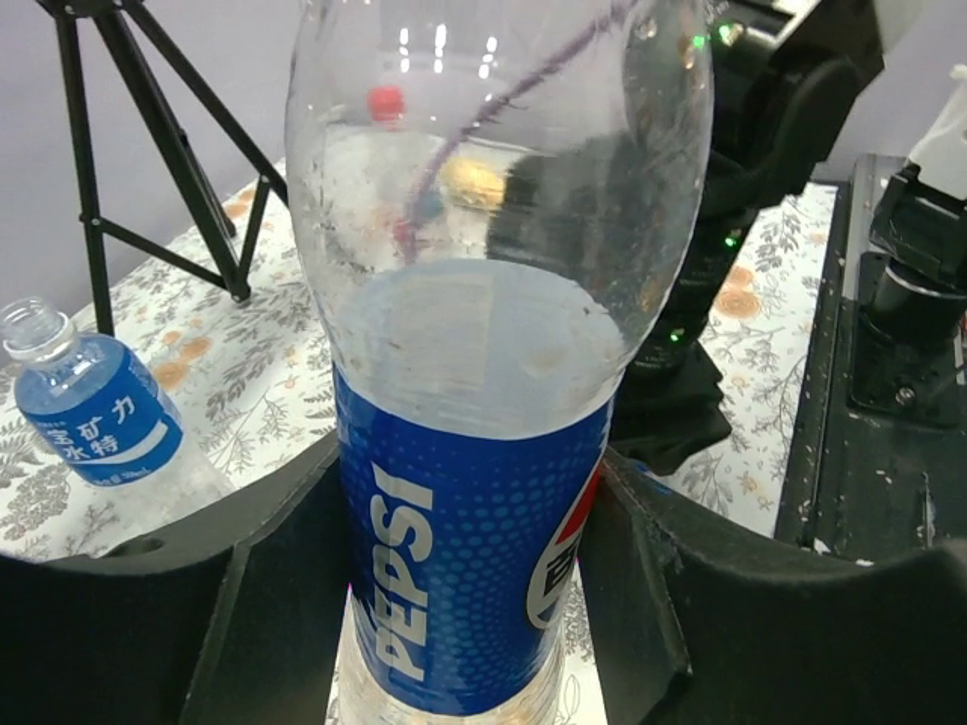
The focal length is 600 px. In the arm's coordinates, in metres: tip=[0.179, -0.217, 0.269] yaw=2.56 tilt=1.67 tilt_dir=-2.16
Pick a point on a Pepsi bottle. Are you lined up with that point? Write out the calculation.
Pepsi bottle: pixel (469, 529)
Spot straight below the gripper: (521, 724)
Gap right in the image ~ 0.005 m (measured parallel to the ground, though from here the point appears left of the landing spot)
Gap up in the image ~ -0.044 m (measured parallel to the ground, though from here the point appears above the landing spot)
Image right, in the arm's axes = (cos(yaw), sin(yaw)) = (cos(2.56), sin(2.56)) = (-0.836, 0.549)
Image up, in the arm's axes = (-sin(yaw), cos(yaw)) = (-0.549, -0.836)
Move = gap right * image right + gap up * image up = 0.005 * (-0.836, 0.549) + (-0.044) * (-0.549, -0.836) = (0.020, 0.040) m
Target = tip + move = (0.179, -0.217) + (0.020, 0.040) = (0.199, -0.177) m
Length of the move = sqrt(0.020**2 + 0.040**2) = 0.045 m
Lined up (within 0.02 m)? 0.045 >= 0.02, so no
